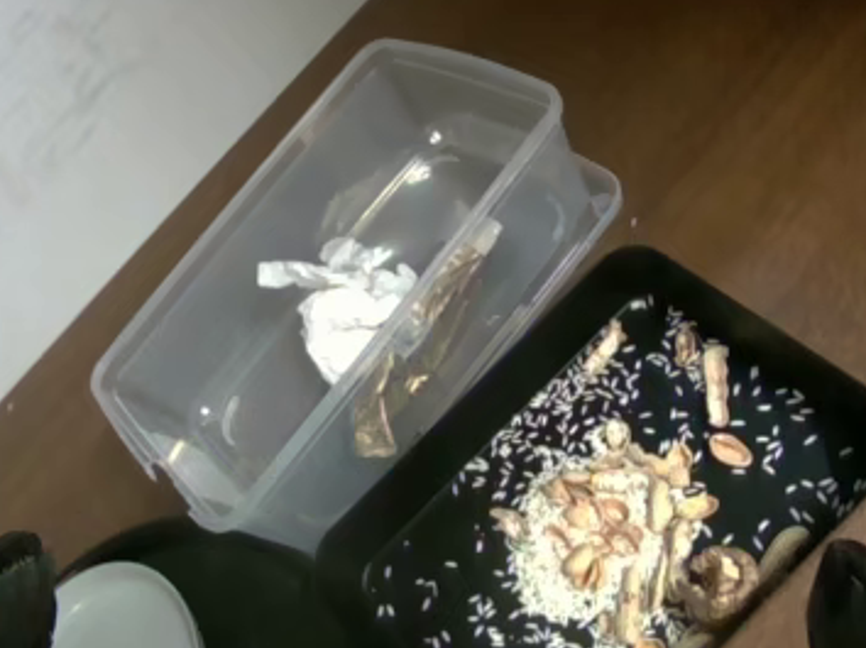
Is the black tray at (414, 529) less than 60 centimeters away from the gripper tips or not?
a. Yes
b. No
a
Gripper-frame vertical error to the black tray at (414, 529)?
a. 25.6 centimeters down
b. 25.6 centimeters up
a
